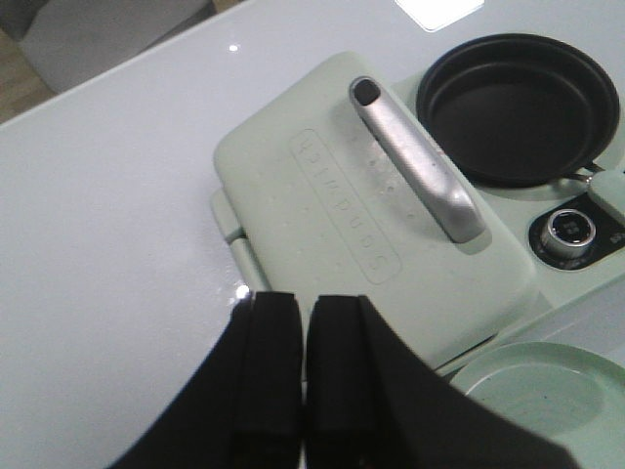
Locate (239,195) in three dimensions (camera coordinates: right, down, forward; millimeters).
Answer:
(-61, -14, 399)

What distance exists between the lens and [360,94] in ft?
1.114

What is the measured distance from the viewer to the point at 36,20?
4.232ft

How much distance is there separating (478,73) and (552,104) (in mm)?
74

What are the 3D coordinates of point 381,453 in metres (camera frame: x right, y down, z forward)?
(0.010, 0.037, 0.074)

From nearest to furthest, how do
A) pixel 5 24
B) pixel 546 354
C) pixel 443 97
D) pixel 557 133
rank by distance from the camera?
pixel 546 354 → pixel 557 133 → pixel 443 97 → pixel 5 24

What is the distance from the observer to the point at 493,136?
0.435 metres

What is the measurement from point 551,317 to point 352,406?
323 mm

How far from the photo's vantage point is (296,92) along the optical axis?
1.359 feet

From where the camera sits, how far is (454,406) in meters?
0.071

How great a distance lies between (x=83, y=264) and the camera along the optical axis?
51.5 centimetres

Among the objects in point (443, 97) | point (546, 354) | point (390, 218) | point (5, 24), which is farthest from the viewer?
point (5, 24)

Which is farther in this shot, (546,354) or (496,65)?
(496,65)

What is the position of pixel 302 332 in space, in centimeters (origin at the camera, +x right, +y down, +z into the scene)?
(-0.2, 2.5, 10.0)

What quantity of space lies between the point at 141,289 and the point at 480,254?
339 millimetres

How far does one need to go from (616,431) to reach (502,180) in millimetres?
201

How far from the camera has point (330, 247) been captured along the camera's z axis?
348 millimetres

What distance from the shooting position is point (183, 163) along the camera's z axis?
563mm

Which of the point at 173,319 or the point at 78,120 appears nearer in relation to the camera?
the point at 173,319

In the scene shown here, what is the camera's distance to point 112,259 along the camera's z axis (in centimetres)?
51.2

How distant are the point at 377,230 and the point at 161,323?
0.249m

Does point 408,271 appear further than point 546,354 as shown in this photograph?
No
